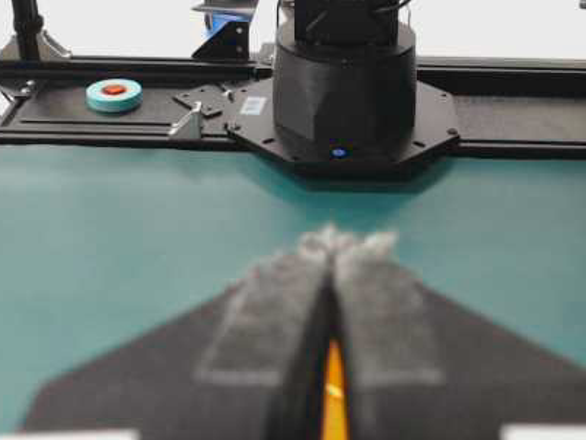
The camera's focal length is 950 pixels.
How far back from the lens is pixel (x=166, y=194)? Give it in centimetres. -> ~76.7 centimetres
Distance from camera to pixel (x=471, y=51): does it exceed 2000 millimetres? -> nope
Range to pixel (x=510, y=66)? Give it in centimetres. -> ~94.4 centimetres
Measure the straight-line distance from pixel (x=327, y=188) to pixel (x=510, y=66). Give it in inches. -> ~11.3 inches
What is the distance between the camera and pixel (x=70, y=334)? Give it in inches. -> ~24.0 inches
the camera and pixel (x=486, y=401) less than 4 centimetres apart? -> nope
